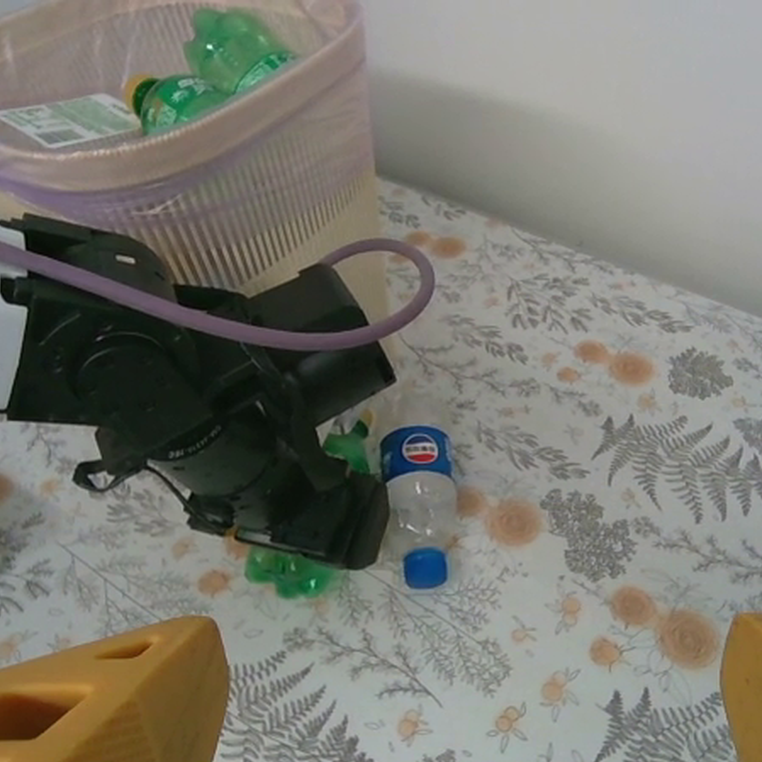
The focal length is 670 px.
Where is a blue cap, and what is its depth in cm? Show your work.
Location: (425, 564)
Endpoints: (404, 568), (447, 568)
Size in pixels = 447 - 404 = 43 px
True size: about 2.9 cm
Depth = focal length * true size / size in pixels = 670 * 2.9 / 43 = 45.2 cm
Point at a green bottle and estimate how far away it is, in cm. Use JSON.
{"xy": [233, 51], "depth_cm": 46.4}
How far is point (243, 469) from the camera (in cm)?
33.4
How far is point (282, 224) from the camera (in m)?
0.411
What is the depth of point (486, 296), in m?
0.692
